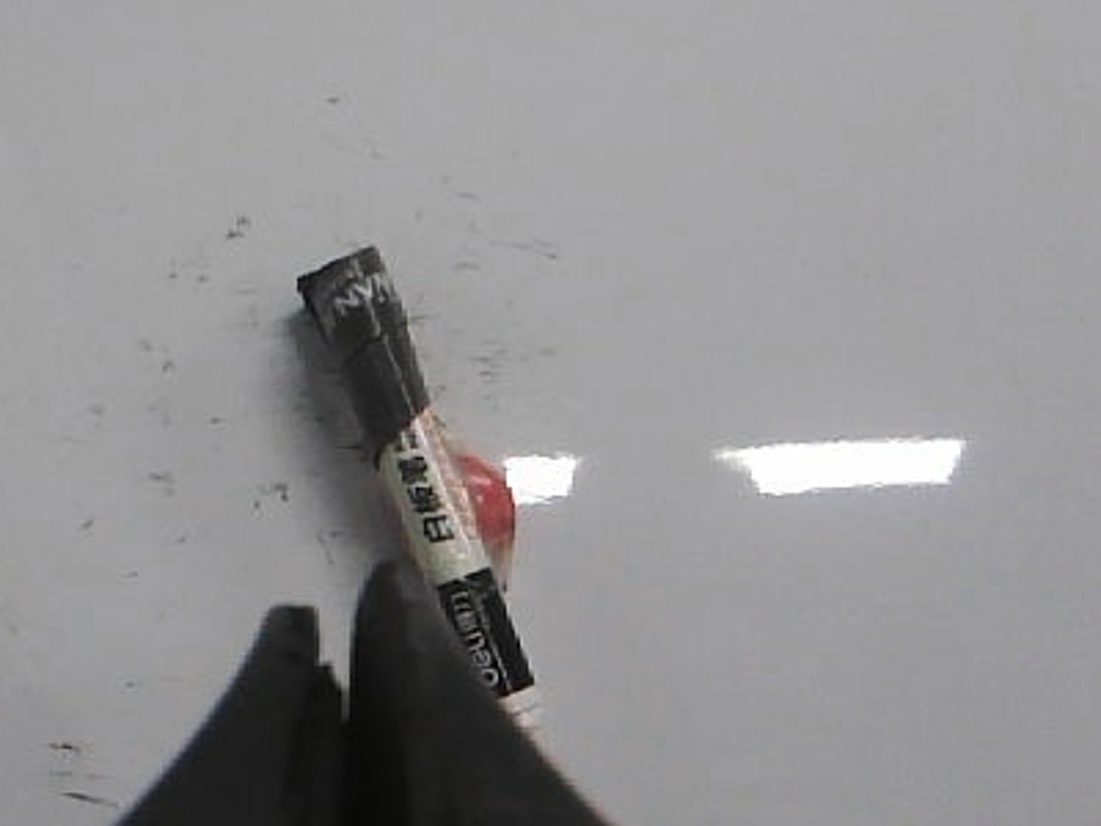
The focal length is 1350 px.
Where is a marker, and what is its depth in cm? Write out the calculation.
Position in the image: (353, 304)
Opposite edges: (396, 509), (463, 482)
Size in the image = sqrt((463 - 396)^2 + (509 - 482)^2) = 72 px
True size: about 1.7 cm
Distance from the camera = focal length * true size / size in the image = 1350 * 1.7 / 72 = 31.9 cm
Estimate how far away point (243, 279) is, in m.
0.346
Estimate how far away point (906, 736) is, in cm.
32.2
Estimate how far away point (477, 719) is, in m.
0.099
